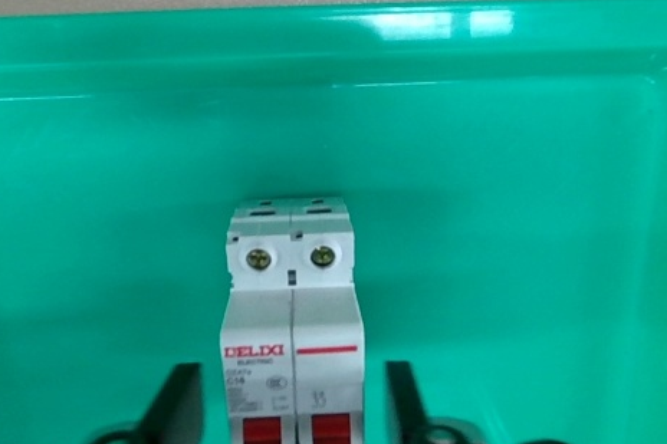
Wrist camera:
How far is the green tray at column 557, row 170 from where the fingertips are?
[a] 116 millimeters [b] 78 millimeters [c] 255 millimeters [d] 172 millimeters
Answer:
a
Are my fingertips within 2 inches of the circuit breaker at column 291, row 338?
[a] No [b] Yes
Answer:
b
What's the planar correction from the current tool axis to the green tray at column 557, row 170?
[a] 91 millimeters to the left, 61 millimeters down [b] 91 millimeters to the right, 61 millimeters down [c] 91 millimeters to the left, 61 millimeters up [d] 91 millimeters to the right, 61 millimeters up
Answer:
d
